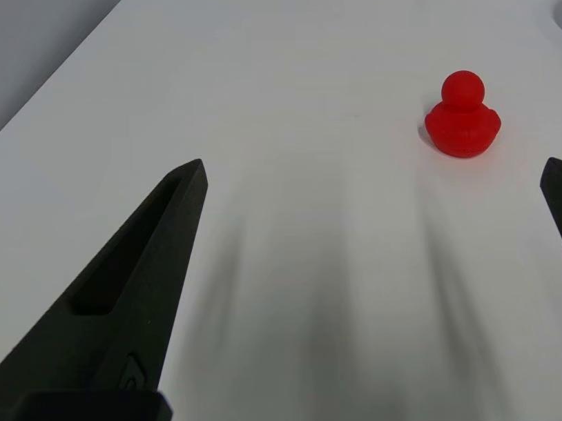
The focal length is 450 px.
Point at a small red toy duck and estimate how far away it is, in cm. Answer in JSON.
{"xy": [464, 122], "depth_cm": 26.7}
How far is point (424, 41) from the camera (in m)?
0.401
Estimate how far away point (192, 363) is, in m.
0.190
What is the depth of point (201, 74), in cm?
38.2
